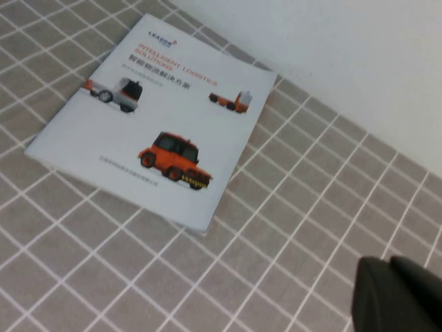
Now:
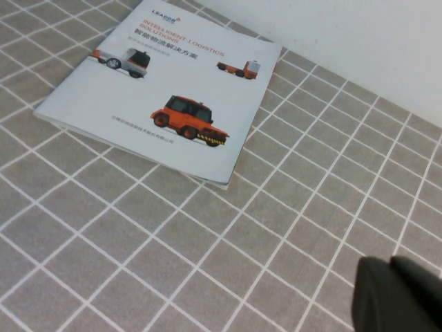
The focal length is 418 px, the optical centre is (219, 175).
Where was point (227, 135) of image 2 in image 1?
[211, 178]
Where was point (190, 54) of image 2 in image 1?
[183, 84]
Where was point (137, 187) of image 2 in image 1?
[119, 233]
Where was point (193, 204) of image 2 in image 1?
[172, 251]
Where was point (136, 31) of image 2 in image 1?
[130, 57]
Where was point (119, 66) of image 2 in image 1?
[111, 99]
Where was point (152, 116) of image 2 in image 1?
[139, 156]
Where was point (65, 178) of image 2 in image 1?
[51, 223]
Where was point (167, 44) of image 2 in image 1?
[161, 72]
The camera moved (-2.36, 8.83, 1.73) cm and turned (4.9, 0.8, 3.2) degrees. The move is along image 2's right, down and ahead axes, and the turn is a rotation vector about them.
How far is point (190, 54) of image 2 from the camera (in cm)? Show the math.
In image 1: (183, 84)
Lens distortion: small
Corrected for the turn = (183, 84) rotated by (-4.9, -0.8, -3.2) degrees = (174, 123)
Shift in y = 123 - 54 = 69 px
Pixels from centre = 123 - 175 = -52 px
Depth = (focal length * move down - pixels from centre * move ahead) / shift = (418 * 8.83 - (-52) * 1.73) / 69 = (3690.94 - (-89.96)) / 69 = 3780.9 / 69 = 54.8 cm
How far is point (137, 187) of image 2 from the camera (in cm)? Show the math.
In image 1: (119, 233)
Lens distortion: small
Corrected for the turn = (119, 233) rotated by (-4.9, -0.8, -3.2) degrees = (116, 276)
Shift in y = 276 - 187 = 89 px
Pixels from centre = 276 - 175 = 101 px
Depth = (focal length * move down - pixels from centre * move ahead) / shift = (418 * 8.83 - 101 * 1.73) / 89 = (3690.94 - 174.73) / 89 = 3516.21 / 89 = 39.5 cm
